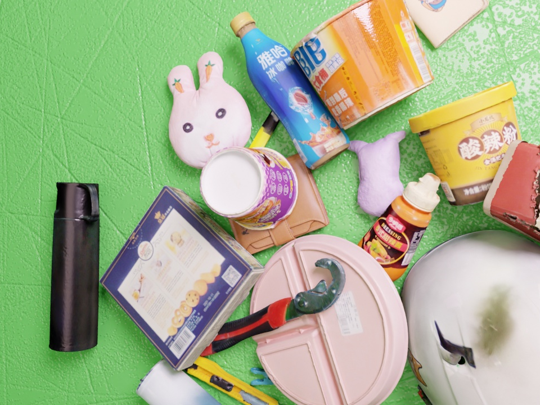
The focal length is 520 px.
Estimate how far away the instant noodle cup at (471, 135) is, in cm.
59.6
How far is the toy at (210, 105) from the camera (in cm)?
71.3
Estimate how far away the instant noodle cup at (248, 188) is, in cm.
64.5
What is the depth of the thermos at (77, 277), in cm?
75.2
